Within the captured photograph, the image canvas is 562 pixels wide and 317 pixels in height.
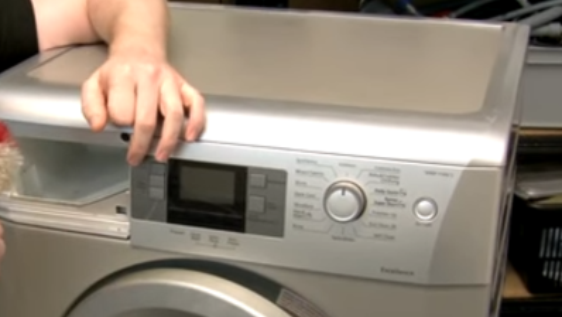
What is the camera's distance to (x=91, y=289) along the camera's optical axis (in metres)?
1.19

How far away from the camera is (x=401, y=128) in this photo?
1053mm

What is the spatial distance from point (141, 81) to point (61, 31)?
33 cm

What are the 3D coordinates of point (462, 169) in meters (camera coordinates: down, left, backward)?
(0.01, -0.18, -1.03)

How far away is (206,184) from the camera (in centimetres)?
110

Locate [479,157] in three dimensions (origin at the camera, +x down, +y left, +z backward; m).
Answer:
(0.00, -0.20, -1.02)

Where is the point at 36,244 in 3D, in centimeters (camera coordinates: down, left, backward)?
(10, 29, -118)

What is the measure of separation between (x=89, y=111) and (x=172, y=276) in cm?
21

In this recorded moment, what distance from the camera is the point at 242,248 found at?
1.11 metres

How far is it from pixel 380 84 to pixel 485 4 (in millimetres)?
1182

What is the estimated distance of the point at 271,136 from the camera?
1.07 metres

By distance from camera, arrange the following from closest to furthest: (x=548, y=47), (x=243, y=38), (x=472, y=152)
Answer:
(x=472, y=152) < (x=243, y=38) < (x=548, y=47)

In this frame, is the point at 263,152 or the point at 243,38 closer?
the point at 263,152

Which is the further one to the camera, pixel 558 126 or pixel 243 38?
pixel 558 126

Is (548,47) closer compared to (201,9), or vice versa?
(201,9)

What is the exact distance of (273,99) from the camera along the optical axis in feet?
3.66

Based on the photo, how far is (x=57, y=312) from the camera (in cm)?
120

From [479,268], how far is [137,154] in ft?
1.24

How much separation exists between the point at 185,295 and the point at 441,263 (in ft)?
0.91

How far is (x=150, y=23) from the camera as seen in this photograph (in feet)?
4.24

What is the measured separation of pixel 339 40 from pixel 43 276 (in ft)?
1.66

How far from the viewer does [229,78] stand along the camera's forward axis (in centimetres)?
119

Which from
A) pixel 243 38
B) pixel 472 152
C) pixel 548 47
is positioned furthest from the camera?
pixel 548 47
